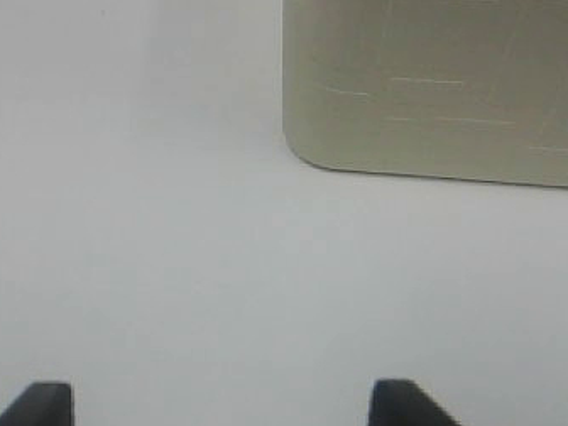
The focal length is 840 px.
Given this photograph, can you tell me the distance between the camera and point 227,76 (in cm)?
50.2

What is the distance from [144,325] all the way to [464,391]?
5.66 inches

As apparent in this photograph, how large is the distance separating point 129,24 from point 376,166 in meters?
0.194

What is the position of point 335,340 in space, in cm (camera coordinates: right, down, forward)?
(2.3, 5.8, 38.5)

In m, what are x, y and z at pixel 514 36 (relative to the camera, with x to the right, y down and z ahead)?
(0.095, -0.073, 0.363)

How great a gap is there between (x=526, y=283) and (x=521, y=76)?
0.322ft

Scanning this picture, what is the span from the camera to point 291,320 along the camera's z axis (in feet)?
1.279

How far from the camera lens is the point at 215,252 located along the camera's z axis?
1.355 ft

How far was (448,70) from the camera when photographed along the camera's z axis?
381 mm

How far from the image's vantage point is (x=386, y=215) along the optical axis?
435mm

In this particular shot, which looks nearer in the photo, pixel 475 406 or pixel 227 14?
pixel 475 406

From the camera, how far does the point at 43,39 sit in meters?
0.514

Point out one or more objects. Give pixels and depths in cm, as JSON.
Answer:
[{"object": "beige bin", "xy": [489, 36], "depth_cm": 36.3}]

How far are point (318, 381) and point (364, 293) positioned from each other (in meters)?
0.053

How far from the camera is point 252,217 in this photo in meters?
0.429

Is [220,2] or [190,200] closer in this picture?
[190,200]

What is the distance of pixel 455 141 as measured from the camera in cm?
42.1
